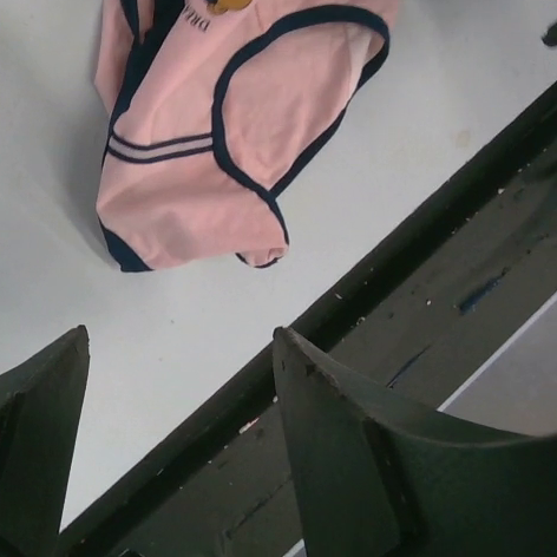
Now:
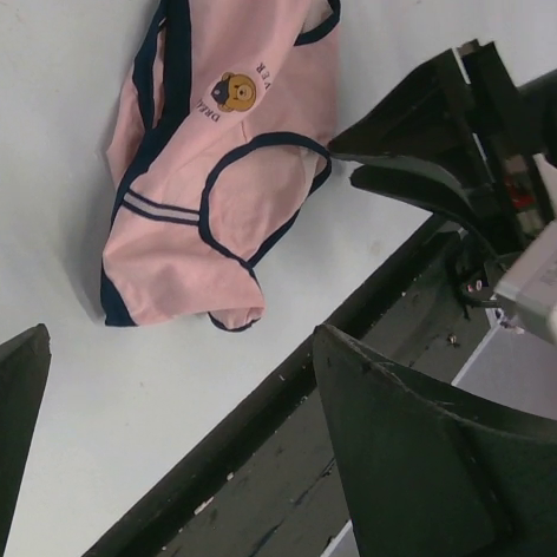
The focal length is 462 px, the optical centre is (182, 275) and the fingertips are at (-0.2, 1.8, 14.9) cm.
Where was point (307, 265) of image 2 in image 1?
[364, 173]
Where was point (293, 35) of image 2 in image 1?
out of view
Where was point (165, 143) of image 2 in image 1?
[146, 70]
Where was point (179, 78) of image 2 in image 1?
out of view
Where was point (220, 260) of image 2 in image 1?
[232, 195]
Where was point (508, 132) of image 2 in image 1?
out of view
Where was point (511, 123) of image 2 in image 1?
out of view
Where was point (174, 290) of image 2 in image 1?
[181, 237]
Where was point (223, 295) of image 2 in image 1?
[235, 238]
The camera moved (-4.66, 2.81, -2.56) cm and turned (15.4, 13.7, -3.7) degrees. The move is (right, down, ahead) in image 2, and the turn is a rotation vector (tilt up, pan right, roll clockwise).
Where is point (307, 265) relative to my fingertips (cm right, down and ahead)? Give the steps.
In image 1: (364, 173)
Lens distortion: small
Corrected for the turn = (364, 173) rotated by (-15.4, -13.7, 3.7) degrees = (244, 309)
Disparity in x = 244 - 307 = -63 px
Pixels from centre = 244 - 182 = 62 px
Depth = (focal length * move right - pixels from centre * move ahead) / disparity = (462 * (-4.66) - 62 * (-2.56)) / (-63) = (-2152.92 - (-158.72)) / (-63) = -1994.2 / (-63) = 31.7 cm
Right of the camera = (x - centre x) * depth / focal length = (307 - 182) * 31.7 / 462 = 8.6 cm
Down from the camera = (y - centre y) * depth / focal length = (265 - 275) * 31.7 / 462 = -0.7 cm
From the fingertips = (right, down, depth) - fingertips = (8.6, -0.7, 31.7) - (-0.2, 1.8, 14.9) = (8.8, -2.5, 16.8) cm
Between the fingers? no
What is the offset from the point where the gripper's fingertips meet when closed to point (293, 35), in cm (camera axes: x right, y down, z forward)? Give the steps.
In image 1: out of view, so can't triangulate
Depth by eye ≈ 22.8 cm
Right of the camera = (x - centre x) * depth / focal length = (293 - 182) * 22.8 / 462 = 5.5 cm
Down from the camera = (y - centre y) * depth / focal length = (35 - 275) * 22.8 / 462 = -11.8 cm
From the fingertips = (right, down, depth) - fingertips = (5.5, -11.8, 22.8) - (-0.2, 1.8, 14.9) = (5.7, -13.6, 7.9) cm
Between the fingers? no
